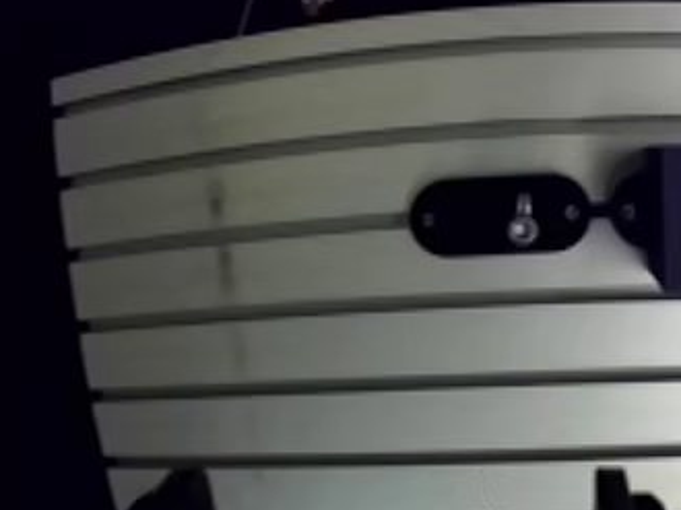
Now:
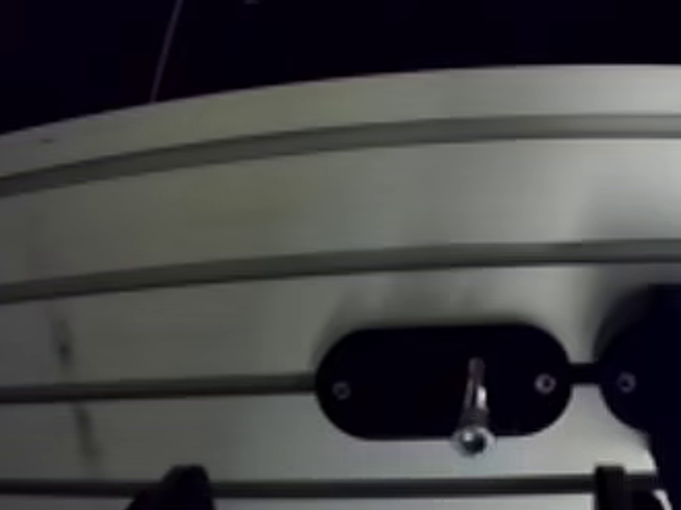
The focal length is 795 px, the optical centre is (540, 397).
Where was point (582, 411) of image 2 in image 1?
[599, 237]
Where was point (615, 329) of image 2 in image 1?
[620, 178]
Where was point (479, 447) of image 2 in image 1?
[527, 235]
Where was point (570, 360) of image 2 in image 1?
[589, 200]
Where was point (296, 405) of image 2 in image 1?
[394, 237]
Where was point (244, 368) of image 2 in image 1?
[355, 210]
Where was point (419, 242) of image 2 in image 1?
[484, 119]
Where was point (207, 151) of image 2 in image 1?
[335, 61]
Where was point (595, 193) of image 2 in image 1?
[602, 85]
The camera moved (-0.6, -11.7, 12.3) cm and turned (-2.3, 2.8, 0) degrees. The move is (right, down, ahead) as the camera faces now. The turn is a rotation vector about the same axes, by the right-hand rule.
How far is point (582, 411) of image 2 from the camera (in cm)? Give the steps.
Same point in image 1: (599, 237)
Lens distortion: small
Without the rotation = (599, 237) rotated by (2.3, -2.8, 0) degrees = (560, 204)
Disparity in y = 204 − 411 = -207 px
Pixels from centre = 204 − 397 = -193 px
Depth = (focal length × move down − pixels from centre × move ahead) / disparity = (795 × (-11.7) − (-193) × 12.3) / (-207) = (-9301.5 − (-2373.9)) / (-207) = -6927.6 / (-207) = 33.5 cm
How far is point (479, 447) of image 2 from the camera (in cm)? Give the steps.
Same point in image 1: (527, 235)
Lens distortion: small
Without the rotation = (527, 235) rotated by (2.3, -2.8, 0) degrees = (488, 201)
Disparity in y = 201 − 447 = -246 px
Pixels from centre = 201 − 397 = -196 px
Depth = (focal length × move down − pixels from centre × move ahead) / disparity = (795 × (-11.7) − (-196) × 12.3) / (-246) = (-9301.5 − (-2410.8)) / (-246) = -6890.7 / (-246) = 28.0 cm
